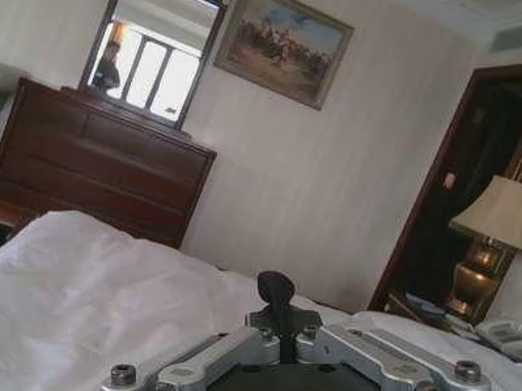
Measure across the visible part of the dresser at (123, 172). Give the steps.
Real span ≈ 113.5 cm
Opposite edges: (4, 134), (197, 196)
Span in pixels = √((197 - 4)² + (196 - 134)²) = 203 px
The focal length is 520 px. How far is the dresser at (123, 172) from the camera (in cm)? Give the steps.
Depth = focal length · real span / span in pixels = 520 · 113.5 / 203 = 290.7 cm
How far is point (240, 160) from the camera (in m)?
3.590
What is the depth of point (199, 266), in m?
1.547
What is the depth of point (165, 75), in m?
3.372
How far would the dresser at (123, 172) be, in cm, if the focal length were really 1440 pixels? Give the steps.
Depth = focal length · real span / span in pixels = 1440 · 113.5 / 203 = 805.1 cm
